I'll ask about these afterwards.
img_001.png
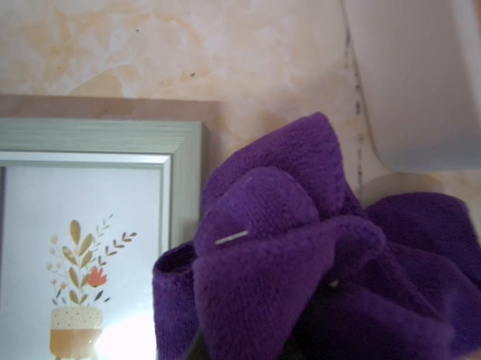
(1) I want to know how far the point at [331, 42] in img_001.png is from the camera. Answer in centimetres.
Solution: 13.6
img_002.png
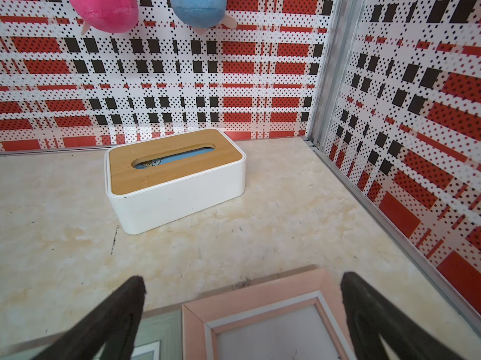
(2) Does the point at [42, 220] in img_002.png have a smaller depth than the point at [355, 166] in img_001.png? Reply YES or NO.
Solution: NO
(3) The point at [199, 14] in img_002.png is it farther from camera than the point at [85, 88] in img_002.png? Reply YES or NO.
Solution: NO
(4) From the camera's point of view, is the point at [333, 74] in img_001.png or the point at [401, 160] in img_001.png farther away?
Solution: point at [333, 74] in img_001.png
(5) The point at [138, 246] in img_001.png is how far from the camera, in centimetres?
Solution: 12.8
